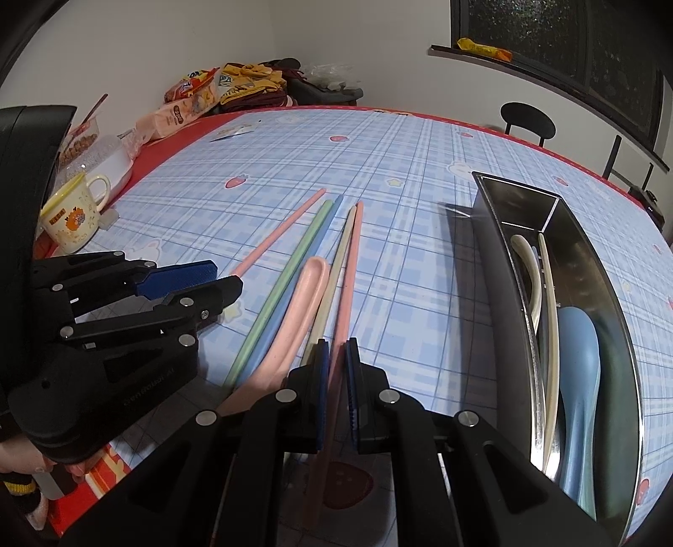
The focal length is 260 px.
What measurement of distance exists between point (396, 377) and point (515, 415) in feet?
0.21

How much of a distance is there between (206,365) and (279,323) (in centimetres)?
5.0

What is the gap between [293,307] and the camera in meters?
0.14

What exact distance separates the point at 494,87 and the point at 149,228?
129.8 cm

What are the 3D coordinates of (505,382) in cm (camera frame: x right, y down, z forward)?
(8.5, 5.1, 10.1)

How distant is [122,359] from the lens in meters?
0.06

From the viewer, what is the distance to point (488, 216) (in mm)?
146

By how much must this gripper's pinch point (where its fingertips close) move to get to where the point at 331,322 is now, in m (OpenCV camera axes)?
(-0.003, -0.013, 0.015)

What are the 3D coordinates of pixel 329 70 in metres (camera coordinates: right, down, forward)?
(-0.020, -0.820, 0.771)

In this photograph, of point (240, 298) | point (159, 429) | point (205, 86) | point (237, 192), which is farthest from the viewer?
point (205, 86)

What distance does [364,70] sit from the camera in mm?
892

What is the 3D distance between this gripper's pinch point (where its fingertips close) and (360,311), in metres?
0.03

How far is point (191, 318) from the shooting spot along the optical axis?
0.10 meters

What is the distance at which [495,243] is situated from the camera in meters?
0.14

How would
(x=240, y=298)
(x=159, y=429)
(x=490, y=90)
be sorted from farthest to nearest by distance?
(x=490, y=90)
(x=240, y=298)
(x=159, y=429)

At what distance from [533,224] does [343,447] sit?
23.6cm

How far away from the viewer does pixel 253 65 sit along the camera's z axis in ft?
2.29

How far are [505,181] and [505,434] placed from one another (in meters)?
0.18

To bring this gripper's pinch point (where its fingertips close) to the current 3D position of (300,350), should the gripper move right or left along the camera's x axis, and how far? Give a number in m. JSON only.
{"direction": "left", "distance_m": 0.019}

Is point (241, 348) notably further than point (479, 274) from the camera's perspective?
No

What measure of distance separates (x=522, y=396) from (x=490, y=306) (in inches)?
2.92

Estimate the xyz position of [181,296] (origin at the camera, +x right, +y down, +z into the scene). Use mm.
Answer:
(-75, 8, 110)

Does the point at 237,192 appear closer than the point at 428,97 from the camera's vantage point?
Yes

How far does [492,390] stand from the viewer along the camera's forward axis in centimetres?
11.0

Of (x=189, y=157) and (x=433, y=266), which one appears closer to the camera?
(x=433, y=266)

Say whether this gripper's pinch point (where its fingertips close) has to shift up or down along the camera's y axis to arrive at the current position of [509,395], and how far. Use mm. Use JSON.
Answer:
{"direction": "down", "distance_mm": 18}

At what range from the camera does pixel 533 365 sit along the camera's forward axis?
7.7cm
